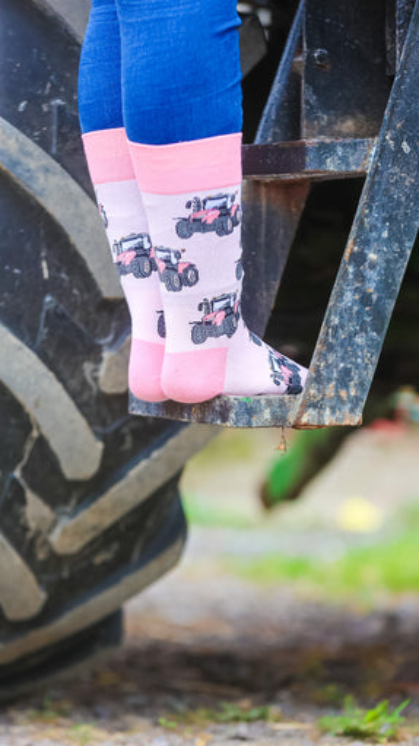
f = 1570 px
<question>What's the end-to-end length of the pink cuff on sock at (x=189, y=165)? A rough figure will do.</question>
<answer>0.1 m</answer>
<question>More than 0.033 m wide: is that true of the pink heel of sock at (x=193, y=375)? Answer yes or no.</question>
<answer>yes</answer>
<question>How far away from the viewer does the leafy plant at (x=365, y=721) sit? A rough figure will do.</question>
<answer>2.0 m</answer>
